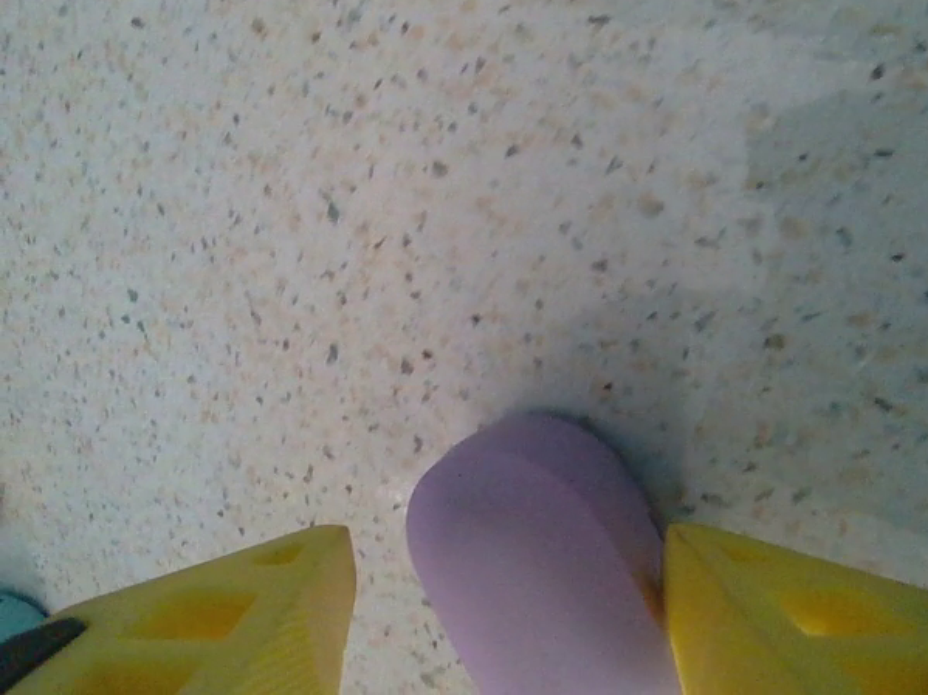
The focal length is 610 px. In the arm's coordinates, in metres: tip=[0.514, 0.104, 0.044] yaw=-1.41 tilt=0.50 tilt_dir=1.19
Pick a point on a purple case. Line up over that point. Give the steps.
Purple case: at (535, 573)
Spot straight below the gripper: (516, 542)
Gap right in the picture ≈ 0.003 m
Gap up in the picture ≈ -0.005 m
Picture right, in the arm's axes = (cos(yaw), sin(yaw)) = (cos(-1.41), sin(-1.41)) = (0.160, -0.987)
Picture up, in the arm's axes = (-sin(yaw), cos(yaw)) = (0.987, 0.160)
Move = gap right * picture right + gap up * picture up = 0.003 * (0.160, -0.987) + (-0.005) * (0.987, 0.160) = (-0.004, -0.004) m
New position = tip + move = (0.514, 0.104) + (-0.004, -0.004) = (0.510, 0.100) m
Distance to move = sqrt((-0.004)^2 + (-0.004)^2) = 0.006 m
Lined up to begin with (within 0.02 m)? 0.006 < 0.02, so yes
